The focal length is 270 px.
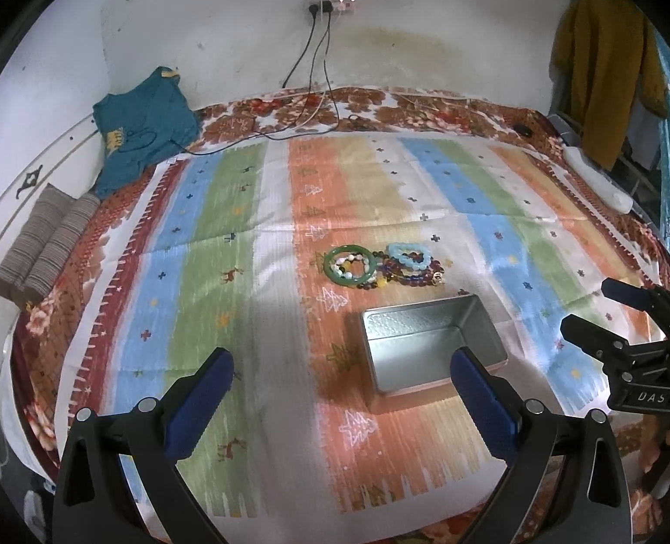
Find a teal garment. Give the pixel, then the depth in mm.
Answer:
[142, 129], 623 mm

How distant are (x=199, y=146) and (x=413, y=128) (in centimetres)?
69.2

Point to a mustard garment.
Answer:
[606, 69]

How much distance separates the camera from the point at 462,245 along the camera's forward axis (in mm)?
409

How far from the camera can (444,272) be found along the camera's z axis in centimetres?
37.4

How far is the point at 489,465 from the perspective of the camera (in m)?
0.18

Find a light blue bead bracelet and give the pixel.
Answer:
[410,258]

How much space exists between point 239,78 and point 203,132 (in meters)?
0.30

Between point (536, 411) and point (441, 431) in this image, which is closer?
point (536, 411)

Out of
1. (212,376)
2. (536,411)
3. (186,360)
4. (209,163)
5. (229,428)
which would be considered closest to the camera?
(536,411)

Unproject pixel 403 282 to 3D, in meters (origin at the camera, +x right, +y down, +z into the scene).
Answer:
(0.097, 0.015, 0.366)

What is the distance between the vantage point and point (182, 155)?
2.148 feet

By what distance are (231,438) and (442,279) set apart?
0.34 meters

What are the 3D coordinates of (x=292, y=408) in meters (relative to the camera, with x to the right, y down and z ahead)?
(-0.045, 0.139, 0.246)

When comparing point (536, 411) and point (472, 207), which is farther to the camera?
point (472, 207)

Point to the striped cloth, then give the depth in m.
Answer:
[207,251], 0.399 m

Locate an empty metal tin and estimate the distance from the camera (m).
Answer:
(432, 342), 0.296 m

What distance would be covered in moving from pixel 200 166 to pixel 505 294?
73.4cm

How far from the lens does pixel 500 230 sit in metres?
0.44

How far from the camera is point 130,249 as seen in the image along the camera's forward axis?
0.41 m

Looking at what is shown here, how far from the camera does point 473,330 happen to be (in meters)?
0.27

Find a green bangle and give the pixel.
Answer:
[349,267]

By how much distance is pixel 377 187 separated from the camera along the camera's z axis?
20.27 inches
